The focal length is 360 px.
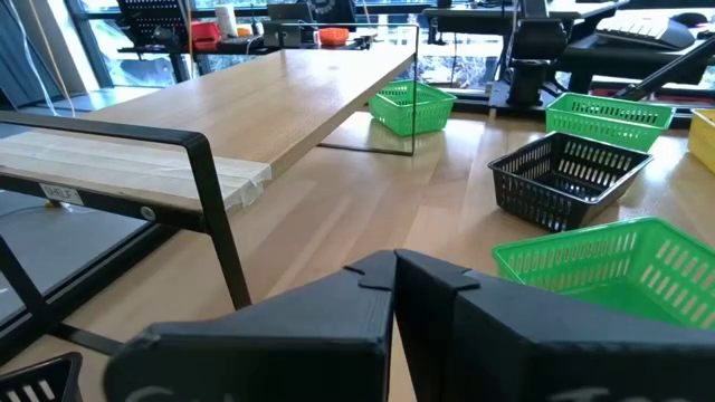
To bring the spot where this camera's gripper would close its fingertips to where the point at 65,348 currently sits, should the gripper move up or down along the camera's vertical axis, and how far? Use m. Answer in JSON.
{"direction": "down", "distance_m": 0.096}

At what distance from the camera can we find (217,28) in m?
2.10

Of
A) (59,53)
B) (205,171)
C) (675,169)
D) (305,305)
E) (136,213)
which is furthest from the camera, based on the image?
(59,53)

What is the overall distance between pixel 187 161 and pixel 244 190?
4.8 cm

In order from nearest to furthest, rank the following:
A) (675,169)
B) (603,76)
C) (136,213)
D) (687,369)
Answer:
(687,369) → (136,213) → (675,169) → (603,76)

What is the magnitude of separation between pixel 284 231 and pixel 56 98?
4501 mm

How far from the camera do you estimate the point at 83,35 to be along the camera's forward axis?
3441 mm

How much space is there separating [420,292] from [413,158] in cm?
47.3

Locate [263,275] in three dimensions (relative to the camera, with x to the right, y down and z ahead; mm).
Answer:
(-89, 66, 331)

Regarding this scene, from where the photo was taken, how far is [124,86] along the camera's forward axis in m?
3.58

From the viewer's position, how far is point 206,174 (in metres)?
0.15

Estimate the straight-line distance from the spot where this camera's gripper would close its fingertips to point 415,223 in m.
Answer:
0.29

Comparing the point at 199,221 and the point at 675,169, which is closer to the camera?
the point at 199,221

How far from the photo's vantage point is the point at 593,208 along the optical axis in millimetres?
336

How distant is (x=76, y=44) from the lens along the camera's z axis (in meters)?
3.50

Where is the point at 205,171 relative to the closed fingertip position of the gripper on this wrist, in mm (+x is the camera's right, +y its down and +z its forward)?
(-73, -32, 36)

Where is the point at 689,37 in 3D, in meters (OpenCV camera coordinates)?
(0.783, -0.395, 0.850)

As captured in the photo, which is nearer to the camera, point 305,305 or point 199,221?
point 305,305

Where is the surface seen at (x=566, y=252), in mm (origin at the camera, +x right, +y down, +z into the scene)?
(167, 40, 290)

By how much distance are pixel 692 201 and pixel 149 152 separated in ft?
1.84

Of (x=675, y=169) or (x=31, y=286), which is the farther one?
(x=675, y=169)

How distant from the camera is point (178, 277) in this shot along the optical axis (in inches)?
13.82

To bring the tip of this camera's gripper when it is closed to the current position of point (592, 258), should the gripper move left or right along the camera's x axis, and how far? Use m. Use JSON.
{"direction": "right", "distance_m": 0.185}

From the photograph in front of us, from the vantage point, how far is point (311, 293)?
2.68 inches

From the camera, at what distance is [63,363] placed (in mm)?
208

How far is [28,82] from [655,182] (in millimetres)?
5017

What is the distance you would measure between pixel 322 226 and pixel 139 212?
23.1 cm
